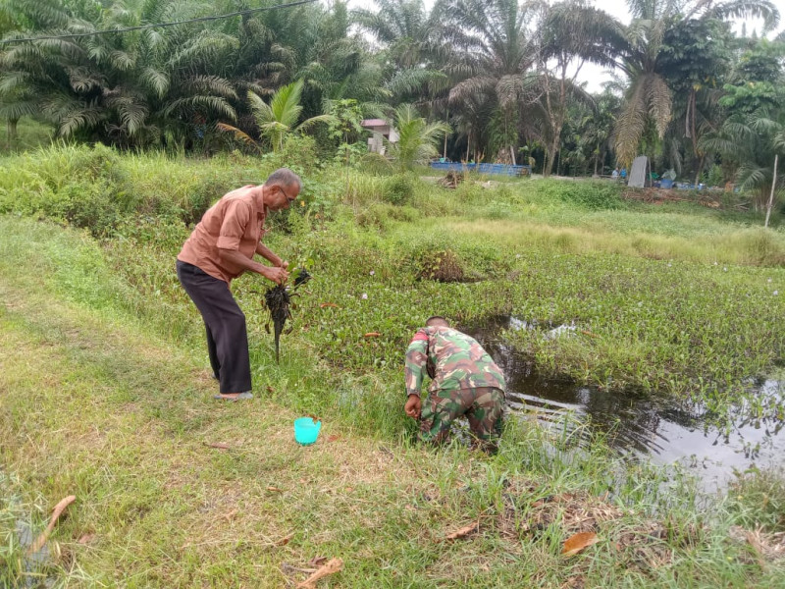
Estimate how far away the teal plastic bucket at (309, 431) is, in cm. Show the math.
Edge pixels: (307, 416), (307, 445)
Real size ≈ 17.7 cm
Size in pixels = 445 − 416 = 29 px
Focal length ≈ 550 px
Depth = focal length × real size / size in pixels = 550 × 17.7 / 29 = 335.7 cm
